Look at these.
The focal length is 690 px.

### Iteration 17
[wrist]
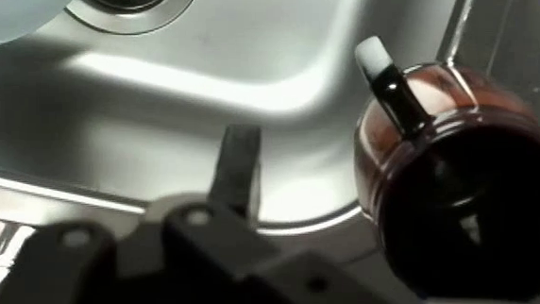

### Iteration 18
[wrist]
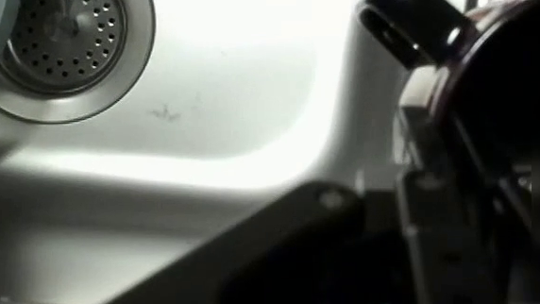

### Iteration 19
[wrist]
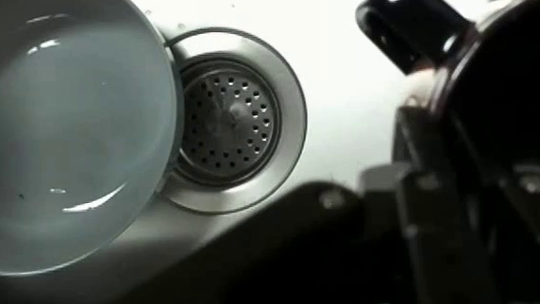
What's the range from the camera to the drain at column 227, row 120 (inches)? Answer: 17.6
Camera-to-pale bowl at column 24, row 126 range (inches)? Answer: 18.2
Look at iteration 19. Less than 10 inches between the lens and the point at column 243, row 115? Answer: No
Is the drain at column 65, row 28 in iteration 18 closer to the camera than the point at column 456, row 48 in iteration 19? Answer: No
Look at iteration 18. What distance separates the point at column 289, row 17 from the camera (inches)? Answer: 16.3
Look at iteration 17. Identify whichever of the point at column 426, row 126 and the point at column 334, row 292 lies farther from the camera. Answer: point at column 426, row 126
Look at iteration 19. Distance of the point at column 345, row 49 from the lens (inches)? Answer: 17.0
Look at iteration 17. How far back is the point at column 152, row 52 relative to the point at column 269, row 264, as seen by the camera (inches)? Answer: 16.7
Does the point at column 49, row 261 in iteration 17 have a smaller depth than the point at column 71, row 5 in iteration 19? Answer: Yes
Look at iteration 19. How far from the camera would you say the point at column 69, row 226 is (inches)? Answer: 17.3
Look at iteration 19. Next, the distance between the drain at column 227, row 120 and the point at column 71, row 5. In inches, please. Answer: 4.9
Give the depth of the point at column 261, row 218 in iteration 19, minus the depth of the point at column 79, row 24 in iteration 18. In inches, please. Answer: -11.7
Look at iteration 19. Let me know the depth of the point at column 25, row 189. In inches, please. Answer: 18.1
